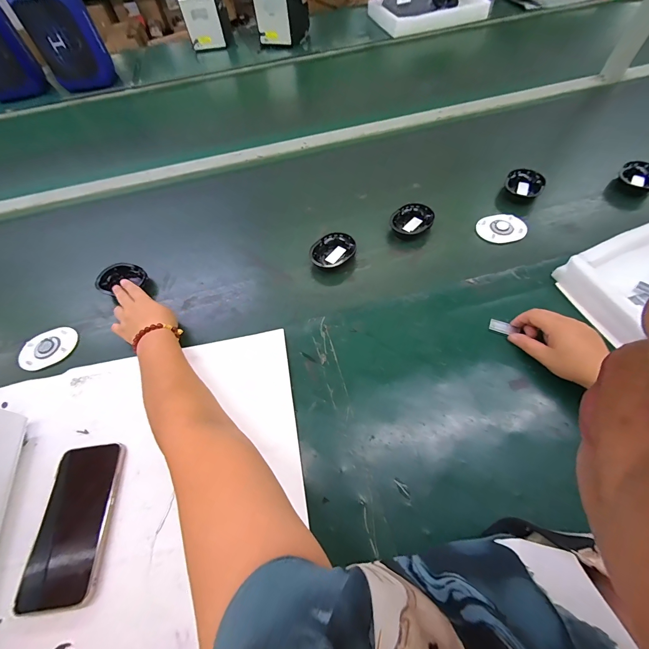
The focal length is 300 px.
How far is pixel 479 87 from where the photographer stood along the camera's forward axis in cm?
122.5

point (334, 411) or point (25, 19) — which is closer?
point (334, 411)

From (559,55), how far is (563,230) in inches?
44.30

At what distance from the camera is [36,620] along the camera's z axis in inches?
12.59

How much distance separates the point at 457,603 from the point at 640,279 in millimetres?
558

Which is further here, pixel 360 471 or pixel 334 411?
pixel 334 411

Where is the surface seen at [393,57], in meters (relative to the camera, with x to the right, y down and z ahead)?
(0.244, -0.940, 1.071)

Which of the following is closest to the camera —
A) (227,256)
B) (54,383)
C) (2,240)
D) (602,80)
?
(54,383)

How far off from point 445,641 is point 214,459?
7.36 inches

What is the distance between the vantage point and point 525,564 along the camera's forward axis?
212 mm

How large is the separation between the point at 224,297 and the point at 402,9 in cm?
124.5

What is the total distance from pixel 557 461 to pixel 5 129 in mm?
1613

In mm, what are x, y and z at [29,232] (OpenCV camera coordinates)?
(-662, -207, 683)

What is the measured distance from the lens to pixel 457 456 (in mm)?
379

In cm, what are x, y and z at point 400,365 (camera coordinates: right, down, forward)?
(11.2, 6.0, 44.6)

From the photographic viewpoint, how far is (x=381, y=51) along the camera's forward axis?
104.8cm

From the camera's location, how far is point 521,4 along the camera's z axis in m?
1.072

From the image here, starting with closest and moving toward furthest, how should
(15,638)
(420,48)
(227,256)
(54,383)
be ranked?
(15,638) < (54,383) < (227,256) < (420,48)

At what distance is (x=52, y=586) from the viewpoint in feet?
1.075

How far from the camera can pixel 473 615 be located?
15.9 cm

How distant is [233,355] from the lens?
476mm

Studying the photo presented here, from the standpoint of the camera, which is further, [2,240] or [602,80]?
[602,80]

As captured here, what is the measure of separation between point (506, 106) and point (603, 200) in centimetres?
36.9
